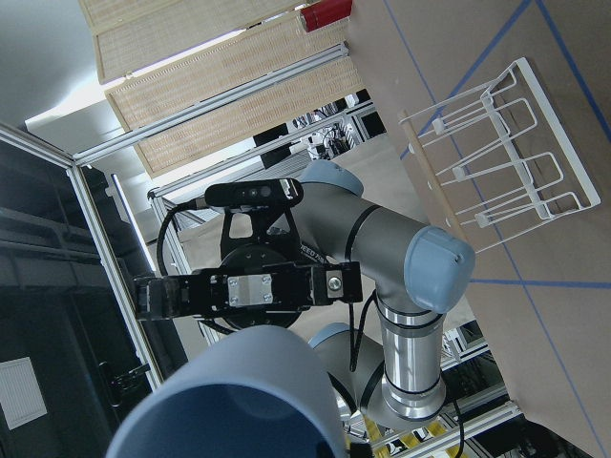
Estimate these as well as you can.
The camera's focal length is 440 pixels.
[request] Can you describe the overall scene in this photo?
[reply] A grey robot arm with light blue joint caps stands beside a brown work surface marked with blue lines. A wire rack rests on the surface, and a pale cup-like object is close to the camera. Metal framing, woven blinds and bright lights are visible in the background.
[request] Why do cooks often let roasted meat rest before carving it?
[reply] Resting helps the meat keep more of its juices when it is cut.
[request] Tell me if the cup seen at (239,401) is farther away than the point at (450,54). True or false?
[reply] False.
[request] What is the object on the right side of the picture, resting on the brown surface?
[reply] A white wire rack
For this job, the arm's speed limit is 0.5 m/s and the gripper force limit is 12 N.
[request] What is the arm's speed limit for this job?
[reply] 0.5 m/s
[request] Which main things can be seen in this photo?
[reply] Robot arm, wire rack, pale cup-like object, red cylindrical object, woven blinds, metal frames, blue lines
